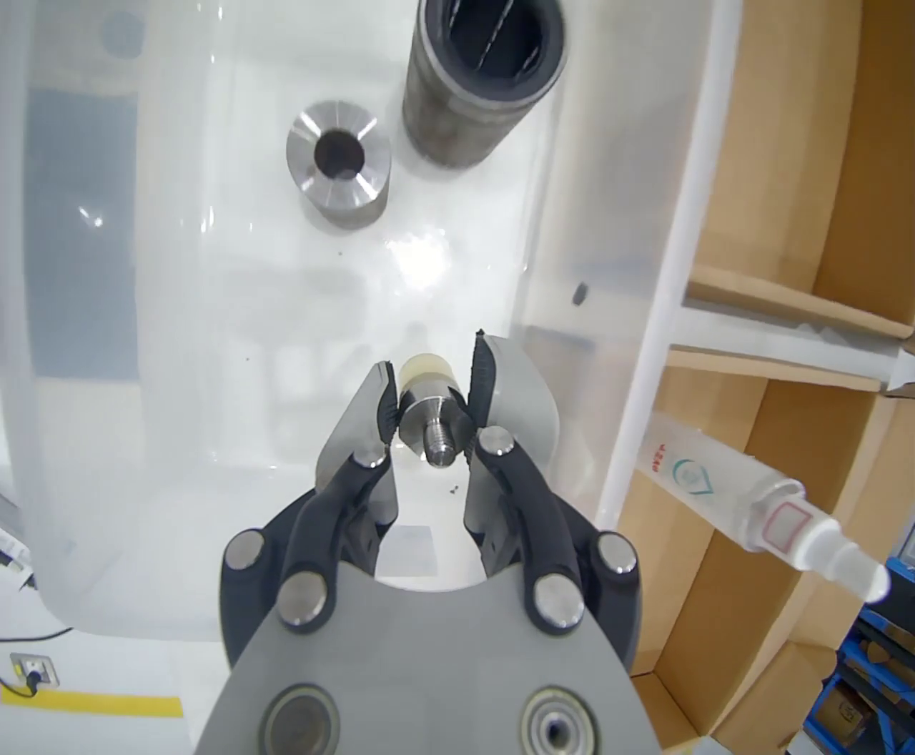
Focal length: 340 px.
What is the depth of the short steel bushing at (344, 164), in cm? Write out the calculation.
True size ≈ 3.7 cm
Edges: (287, 164), (390, 164)
Size in the image = 390 - 287 = 103 px
Depth = focal length · true size / size in the image = 340 · 3.7 / 103 = 12.2 cm
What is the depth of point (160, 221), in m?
0.160
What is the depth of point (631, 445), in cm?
12.1
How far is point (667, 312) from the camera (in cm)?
11.0
